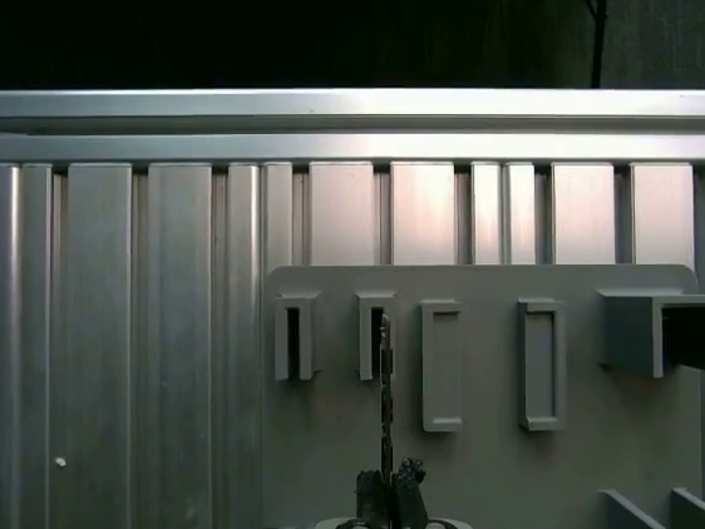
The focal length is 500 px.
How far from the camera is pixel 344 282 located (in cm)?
23.3

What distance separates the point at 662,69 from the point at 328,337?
1.197m

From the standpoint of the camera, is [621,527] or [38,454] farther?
[38,454]

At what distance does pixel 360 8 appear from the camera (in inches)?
42.22

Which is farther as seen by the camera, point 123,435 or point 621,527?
point 123,435

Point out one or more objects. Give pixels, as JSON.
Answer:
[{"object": "ram", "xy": [385, 375]}]

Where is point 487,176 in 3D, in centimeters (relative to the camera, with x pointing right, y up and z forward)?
(6.6, 4.3, 24.3)

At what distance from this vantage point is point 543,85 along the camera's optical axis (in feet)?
3.511

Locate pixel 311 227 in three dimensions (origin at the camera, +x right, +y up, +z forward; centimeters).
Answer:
(-2.0, 1.8, 24.0)

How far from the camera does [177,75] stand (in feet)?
3.469

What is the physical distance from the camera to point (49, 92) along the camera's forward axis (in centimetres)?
24.4

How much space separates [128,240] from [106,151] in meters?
0.045

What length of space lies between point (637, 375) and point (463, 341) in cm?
8.6

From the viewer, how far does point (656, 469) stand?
0.758ft

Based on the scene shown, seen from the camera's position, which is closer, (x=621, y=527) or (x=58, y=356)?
(x=621, y=527)

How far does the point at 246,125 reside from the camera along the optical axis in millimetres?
245

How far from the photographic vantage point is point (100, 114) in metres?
0.242

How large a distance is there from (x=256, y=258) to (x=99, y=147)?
9.4 cm
